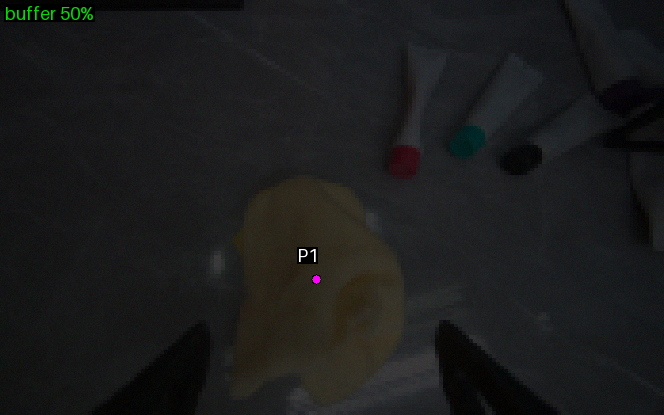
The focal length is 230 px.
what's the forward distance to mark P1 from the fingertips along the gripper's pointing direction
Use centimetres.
approx. 6.7 centimetres

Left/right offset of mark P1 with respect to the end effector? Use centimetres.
left by 0.8 centimetres

